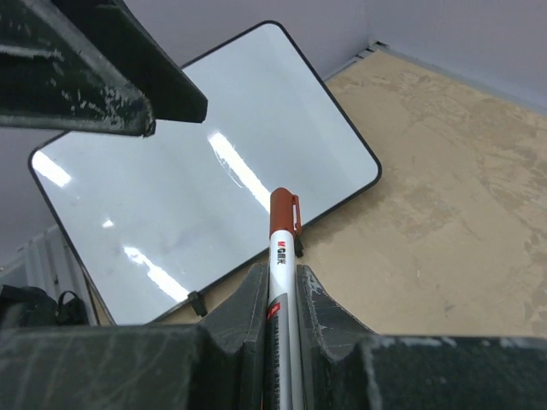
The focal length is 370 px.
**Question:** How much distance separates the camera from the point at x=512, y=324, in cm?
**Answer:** 37.4

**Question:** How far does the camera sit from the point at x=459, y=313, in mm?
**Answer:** 398

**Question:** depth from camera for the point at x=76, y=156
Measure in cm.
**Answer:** 52.2

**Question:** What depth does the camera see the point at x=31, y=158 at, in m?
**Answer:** 0.521

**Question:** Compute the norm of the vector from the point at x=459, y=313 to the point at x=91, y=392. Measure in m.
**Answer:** 0.441

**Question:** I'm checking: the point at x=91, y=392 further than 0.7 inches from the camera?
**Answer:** yes

